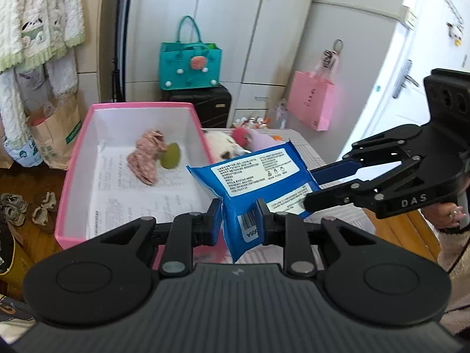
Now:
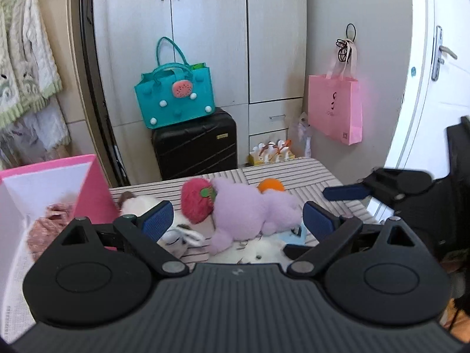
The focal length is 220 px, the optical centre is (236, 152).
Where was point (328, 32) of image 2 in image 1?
[318, 41]
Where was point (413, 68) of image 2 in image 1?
[378, 86]
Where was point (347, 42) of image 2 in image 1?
[333, 53]
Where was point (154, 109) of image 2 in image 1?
[171, 74]
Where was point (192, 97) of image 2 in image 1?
[203, 71]
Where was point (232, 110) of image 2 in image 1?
[227, 86]
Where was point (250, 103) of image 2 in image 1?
[242, 83]
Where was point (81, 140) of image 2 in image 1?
[87, 90]
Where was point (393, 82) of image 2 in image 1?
[360, 92]
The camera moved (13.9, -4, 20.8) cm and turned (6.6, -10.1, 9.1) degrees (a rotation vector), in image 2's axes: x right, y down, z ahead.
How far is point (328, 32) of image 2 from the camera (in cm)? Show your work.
Same point in image 1: (318, 41)
Lens distortion: too large to triangulate
Estimated depth ≈ 84.9 cm
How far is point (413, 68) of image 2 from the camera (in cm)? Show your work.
Same point in image 1: (378, 86)
Lens distortion: too large to triangulate
Estimated depth ≈ 49.2 cm
